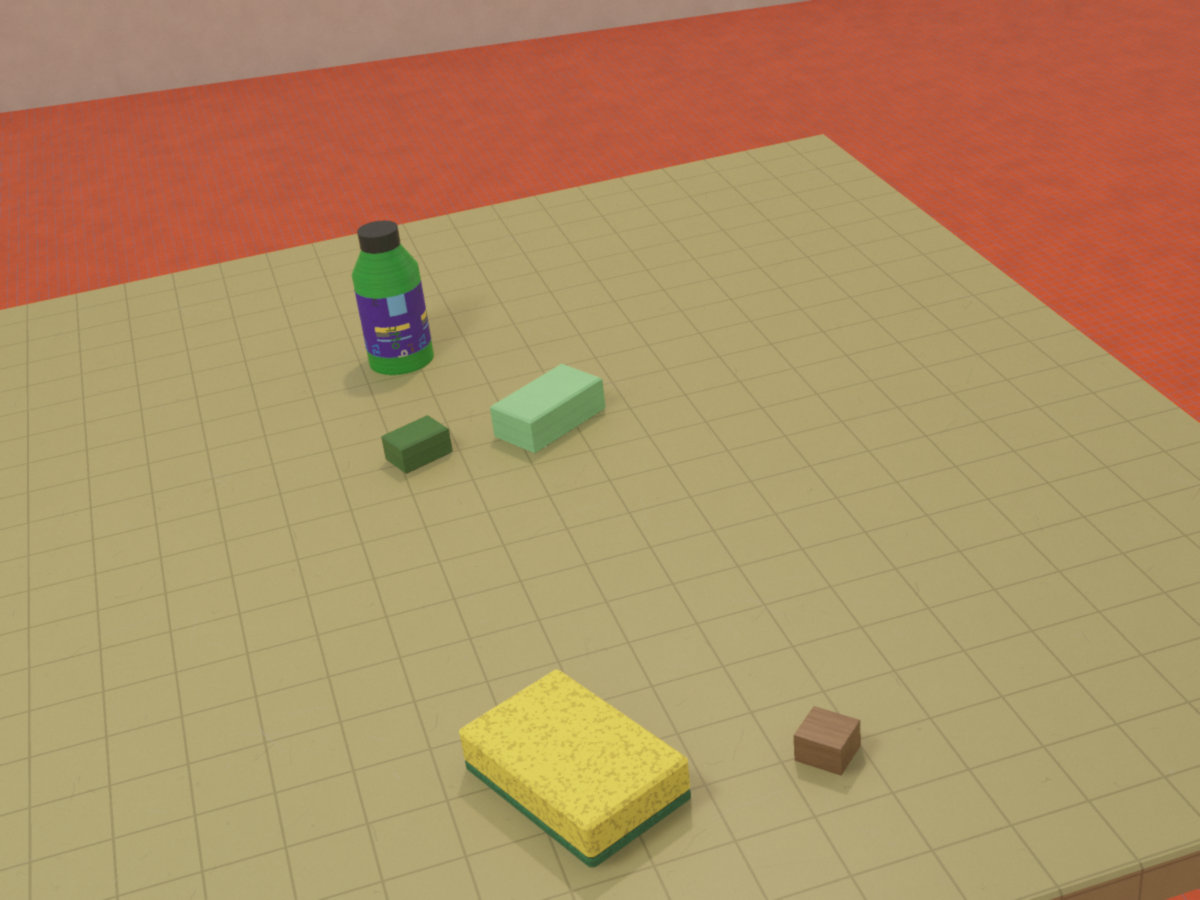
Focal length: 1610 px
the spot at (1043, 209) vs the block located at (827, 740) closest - the block located at (827, 740)
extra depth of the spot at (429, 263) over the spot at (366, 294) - 0.20 m
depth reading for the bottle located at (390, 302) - 1.18 m
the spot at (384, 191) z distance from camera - 3.32 m
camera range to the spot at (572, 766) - 0.79 m
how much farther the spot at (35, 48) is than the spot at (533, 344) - 2.72 m
